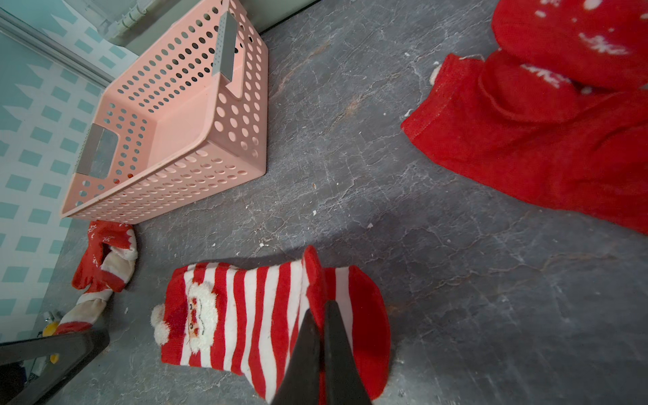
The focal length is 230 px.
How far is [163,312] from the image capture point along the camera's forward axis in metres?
0.246

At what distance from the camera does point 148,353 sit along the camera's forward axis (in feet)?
0.860

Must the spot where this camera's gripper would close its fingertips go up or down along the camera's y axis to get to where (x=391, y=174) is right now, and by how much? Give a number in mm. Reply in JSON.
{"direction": "up", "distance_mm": 67}

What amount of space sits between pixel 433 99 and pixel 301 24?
231 mm

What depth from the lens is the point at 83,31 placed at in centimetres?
57.4

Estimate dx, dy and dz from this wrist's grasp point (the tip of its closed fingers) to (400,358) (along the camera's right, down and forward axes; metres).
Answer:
(0.052, 0.047, 0.051)

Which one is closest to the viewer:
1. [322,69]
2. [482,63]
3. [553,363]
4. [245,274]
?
[553,363]

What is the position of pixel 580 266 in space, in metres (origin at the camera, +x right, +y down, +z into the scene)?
(0.140, 0.035, 0.121)

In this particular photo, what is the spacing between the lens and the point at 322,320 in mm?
85

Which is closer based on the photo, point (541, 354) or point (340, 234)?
point (541, 354)

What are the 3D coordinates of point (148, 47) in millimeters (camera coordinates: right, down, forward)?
(-270, -220, 358)

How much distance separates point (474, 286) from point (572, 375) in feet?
0.166

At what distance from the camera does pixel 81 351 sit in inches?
6.81

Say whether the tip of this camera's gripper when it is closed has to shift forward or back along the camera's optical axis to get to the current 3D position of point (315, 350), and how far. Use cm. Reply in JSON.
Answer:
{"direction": "back", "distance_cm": 2.4}

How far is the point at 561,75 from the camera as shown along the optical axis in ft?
0.409

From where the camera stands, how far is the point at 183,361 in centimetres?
22.2

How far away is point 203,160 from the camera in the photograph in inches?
8.17

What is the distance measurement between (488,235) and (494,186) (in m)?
0.029

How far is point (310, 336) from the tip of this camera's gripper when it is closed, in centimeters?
2.0

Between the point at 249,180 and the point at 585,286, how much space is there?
0.872 ft

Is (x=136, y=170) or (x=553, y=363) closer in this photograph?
(x=553, y=363)

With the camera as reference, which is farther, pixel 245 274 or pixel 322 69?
pixel 322 69

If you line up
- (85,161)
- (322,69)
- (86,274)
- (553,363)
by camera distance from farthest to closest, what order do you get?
(86,274) → (85,161) → (322,69) → (553,363)

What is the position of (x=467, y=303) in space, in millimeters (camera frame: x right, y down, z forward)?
(91, 61, 139)

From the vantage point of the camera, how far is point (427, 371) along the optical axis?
5.42 inches

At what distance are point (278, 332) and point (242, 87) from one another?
0.725 feet

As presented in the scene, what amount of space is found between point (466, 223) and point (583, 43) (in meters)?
0.108
